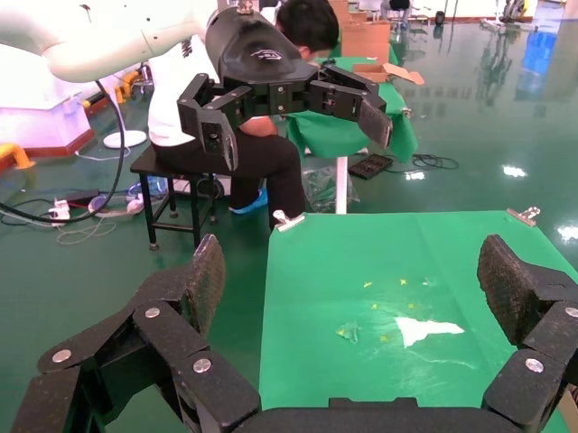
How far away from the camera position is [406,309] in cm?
67.6

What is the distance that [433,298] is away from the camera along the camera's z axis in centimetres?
69.7

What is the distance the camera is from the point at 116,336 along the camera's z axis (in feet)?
0.321

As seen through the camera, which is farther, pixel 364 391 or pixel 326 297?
pixel 326 297

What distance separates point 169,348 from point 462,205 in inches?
106.65

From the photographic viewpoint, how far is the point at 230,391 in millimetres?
75

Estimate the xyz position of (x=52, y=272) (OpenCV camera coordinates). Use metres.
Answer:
(-1.252, 0.302, 2.202)

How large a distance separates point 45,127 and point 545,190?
12.273 feet

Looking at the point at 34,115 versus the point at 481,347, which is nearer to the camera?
the point at 481,347

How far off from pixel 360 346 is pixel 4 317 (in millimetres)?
1982

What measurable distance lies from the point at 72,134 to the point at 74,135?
0.020 metres

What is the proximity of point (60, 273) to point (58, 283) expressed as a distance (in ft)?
0.253

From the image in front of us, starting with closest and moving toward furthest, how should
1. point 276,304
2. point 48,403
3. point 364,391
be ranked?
point 48,403, point 364,391, point 276,304

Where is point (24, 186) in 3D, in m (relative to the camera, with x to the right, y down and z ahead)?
(-1.879, -0.215, 2.976)

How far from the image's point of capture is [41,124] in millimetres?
3188

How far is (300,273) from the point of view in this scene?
77.1cm

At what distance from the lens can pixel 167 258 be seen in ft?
7.353

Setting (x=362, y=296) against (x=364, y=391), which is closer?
(x=364, y=391)

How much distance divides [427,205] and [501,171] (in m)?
0.779

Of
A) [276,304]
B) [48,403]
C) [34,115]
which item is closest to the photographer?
[48,403]

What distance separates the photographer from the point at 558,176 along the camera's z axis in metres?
2.729

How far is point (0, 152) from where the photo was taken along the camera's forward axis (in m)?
3.060

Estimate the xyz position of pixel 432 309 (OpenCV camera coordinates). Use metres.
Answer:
(0.253, 0.165, 0.672)
